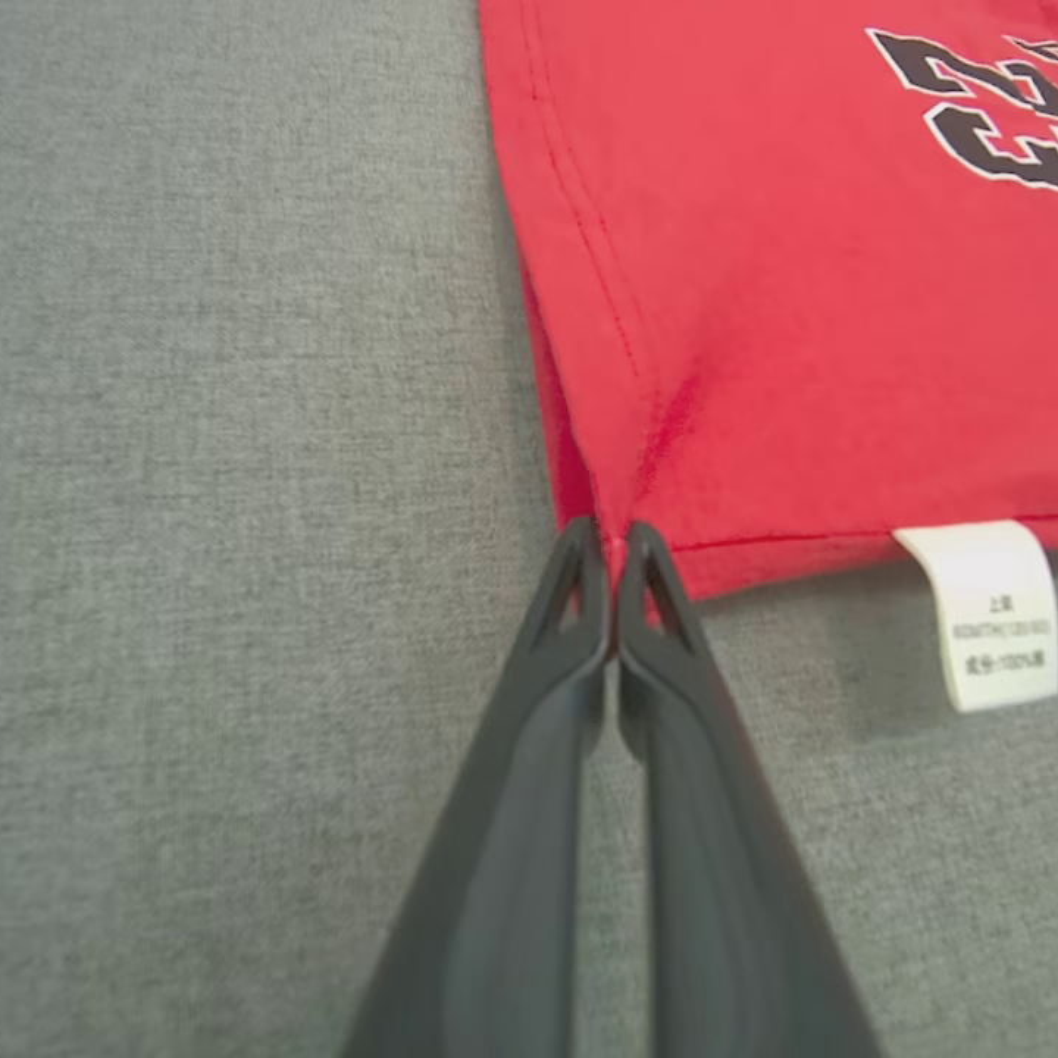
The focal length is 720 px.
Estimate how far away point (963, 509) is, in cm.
14.5
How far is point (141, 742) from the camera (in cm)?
10.0
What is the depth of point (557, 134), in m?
0.177
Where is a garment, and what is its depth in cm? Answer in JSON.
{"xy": [977, 266], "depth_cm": 18.8}
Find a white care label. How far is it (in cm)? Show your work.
Pixel: (983, 556)
Opposite edges: (962, 525), (1024, 701)
Apparent size = √((1024 - 962)² + (701 - 525)²) = 187 px
Real size ≈ 2.9 cm
Distance = focal length · real size / apparent size = 720 · 2.9 / 187 = 11.2 cm
